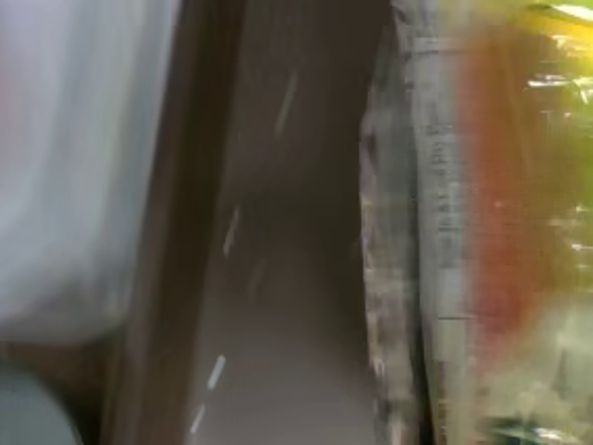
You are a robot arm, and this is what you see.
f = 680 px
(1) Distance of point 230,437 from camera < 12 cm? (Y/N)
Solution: N
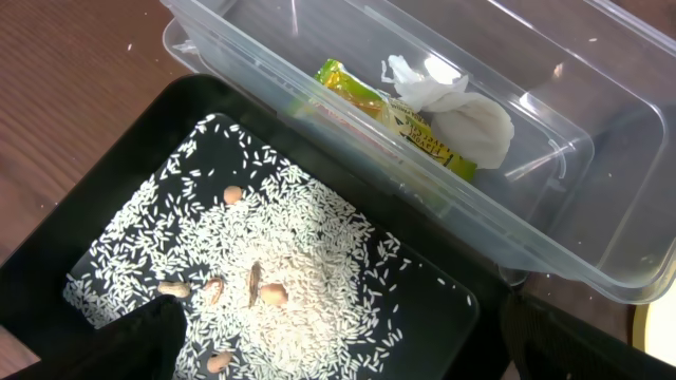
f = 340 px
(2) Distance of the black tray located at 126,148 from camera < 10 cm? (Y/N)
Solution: N
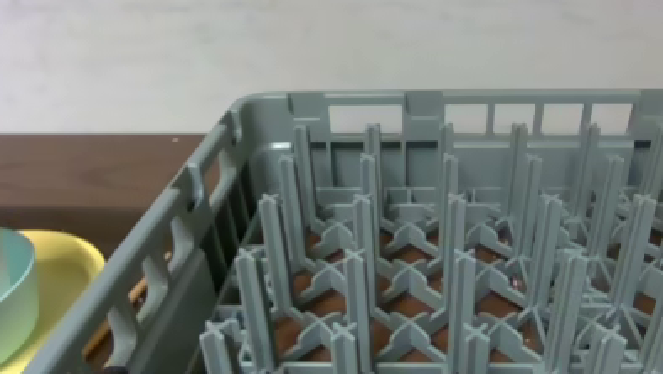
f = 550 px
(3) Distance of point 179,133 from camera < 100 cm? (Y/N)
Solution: Y
